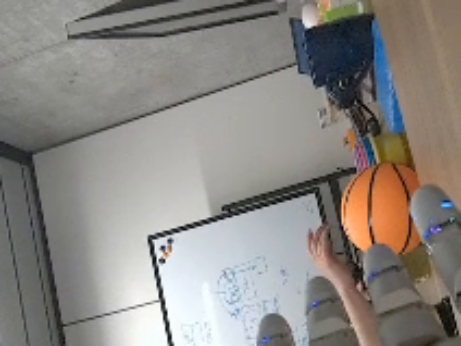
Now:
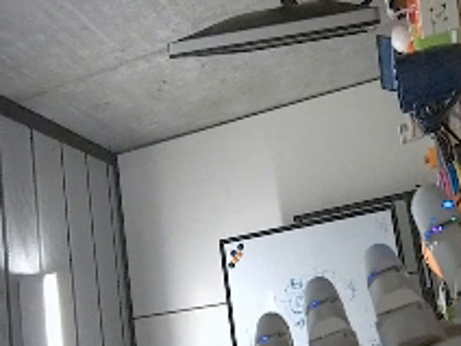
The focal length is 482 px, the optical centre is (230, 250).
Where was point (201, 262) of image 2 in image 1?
[130, 260]
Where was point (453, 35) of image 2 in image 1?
[359, 6]
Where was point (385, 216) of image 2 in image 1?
[311, 199]
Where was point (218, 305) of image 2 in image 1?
[151, 304]
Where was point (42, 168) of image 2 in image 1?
out of view
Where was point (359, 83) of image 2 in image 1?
[277, 70]
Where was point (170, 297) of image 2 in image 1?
[101, 299]
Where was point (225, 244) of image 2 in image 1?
[153, 240]
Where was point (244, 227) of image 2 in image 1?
[172, 221]
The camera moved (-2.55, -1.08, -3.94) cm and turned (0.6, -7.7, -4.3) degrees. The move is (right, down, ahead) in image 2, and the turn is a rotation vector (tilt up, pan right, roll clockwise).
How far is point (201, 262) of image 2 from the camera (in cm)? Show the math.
Match in image 1: (130, 260)
Lens distortion: small
With the camera's turn undone = (130, 260) rotated by (-0.6, 7.7, 4.3) degrees = (195, 260)
Parallax in x = 195 - 201 = -6 px, too small to triangulate
Depth by eye: about 259.0 cm
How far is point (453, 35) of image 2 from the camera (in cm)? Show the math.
Match in image 1: (359, 6)
Lens distortion: small, but non-square pixels can throw off triangulation
Depth by eye: about 75.5 cm
